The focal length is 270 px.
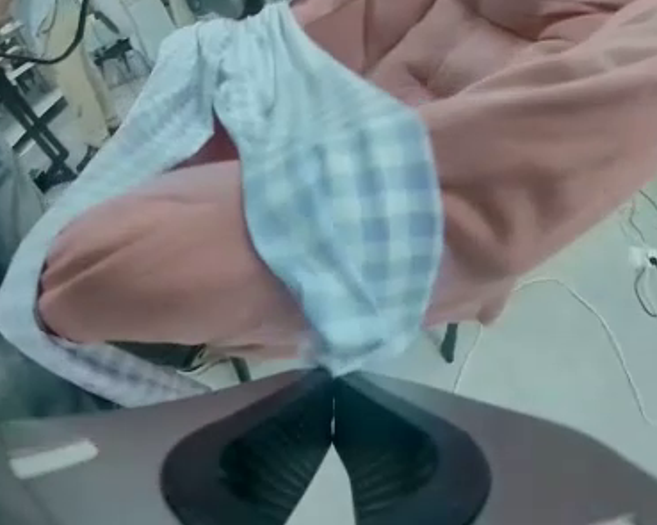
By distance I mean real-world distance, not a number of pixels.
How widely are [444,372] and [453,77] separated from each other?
2.133 feet

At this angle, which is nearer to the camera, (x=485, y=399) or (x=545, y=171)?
(x=545, y=171)

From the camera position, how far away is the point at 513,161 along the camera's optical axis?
0.322 ft

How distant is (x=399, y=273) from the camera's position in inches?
5.07

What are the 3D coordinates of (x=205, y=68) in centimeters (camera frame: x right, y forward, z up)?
(-19.3, 33.0, 29.2)

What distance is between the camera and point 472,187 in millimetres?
111

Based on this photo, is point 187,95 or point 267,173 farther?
point 187,95

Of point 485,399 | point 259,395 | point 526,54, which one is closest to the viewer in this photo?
point 259,395

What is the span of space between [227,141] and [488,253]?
34.1cm

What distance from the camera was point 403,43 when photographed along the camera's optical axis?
38.8 cm

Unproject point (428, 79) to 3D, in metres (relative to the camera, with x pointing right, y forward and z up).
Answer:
(0.164, 0.365, 0.301)

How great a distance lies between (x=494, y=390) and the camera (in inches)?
23.33

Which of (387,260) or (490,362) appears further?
(490,362)

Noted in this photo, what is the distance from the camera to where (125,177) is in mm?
193

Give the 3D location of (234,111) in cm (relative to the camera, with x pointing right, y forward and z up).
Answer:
(-10.7, 26.3, 16.7)

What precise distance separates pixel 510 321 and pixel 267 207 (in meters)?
0.811

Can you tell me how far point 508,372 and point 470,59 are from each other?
72.6 cm

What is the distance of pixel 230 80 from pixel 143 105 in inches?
4.70

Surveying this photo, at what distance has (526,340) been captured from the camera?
645 millimetres

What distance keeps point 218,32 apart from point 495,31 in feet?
1.499

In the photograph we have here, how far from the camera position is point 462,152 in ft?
0.346

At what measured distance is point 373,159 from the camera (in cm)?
11.2

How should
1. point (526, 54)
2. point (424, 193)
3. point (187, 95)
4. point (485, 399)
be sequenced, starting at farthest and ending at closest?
1. point (485, 399)
2. point (187, 95)
3. point (526, 54)
4. point (424, 193)
